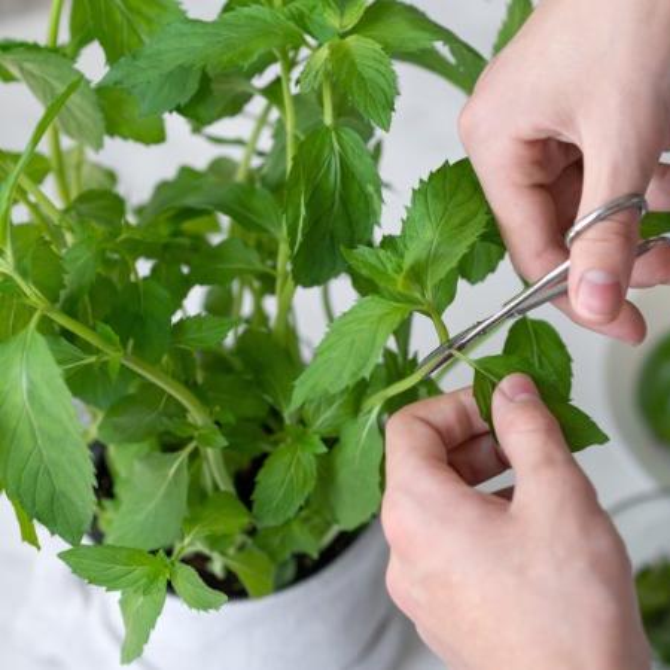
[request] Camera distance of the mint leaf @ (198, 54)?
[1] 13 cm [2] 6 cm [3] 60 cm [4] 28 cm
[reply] [3]
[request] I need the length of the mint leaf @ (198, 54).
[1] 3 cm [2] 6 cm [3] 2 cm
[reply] [2]
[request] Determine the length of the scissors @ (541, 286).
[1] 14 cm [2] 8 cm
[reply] [2]
